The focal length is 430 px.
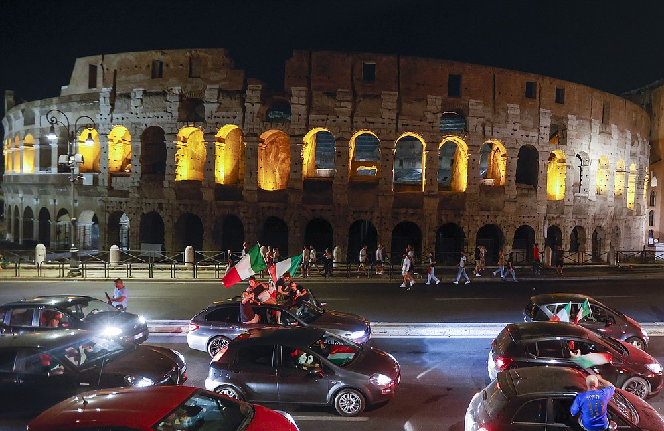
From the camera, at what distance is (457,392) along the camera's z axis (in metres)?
8.26

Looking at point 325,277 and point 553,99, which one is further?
point 553,99

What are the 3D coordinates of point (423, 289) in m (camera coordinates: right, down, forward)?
(4.16, 3.36, 19.31)

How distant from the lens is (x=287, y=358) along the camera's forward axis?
24.4ft

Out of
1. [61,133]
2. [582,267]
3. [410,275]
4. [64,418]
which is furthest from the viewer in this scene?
[61,133]

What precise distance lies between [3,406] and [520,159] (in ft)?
111

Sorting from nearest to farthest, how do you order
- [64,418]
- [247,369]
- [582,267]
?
[64,418] → [247,369] → [582,267]

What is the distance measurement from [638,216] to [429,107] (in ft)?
80.7

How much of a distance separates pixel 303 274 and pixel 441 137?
1307 cm

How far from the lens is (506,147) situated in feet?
94.5

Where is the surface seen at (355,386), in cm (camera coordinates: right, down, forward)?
(40, 293, 729)

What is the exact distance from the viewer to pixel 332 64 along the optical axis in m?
26.7

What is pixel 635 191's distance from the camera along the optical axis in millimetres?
37969

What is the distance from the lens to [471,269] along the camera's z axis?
81.6ft

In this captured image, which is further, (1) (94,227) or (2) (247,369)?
(1) (94,227)

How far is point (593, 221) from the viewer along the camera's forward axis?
3253 cm

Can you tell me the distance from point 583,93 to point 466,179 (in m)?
11.6

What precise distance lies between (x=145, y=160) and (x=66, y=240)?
10263mm

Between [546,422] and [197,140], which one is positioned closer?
[546,422]

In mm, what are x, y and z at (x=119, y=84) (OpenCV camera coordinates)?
(-14380, -8839, 28844)

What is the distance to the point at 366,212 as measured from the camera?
27.4 m

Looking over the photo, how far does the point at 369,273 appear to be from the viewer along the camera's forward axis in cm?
2197

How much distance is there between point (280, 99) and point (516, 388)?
2469 cm
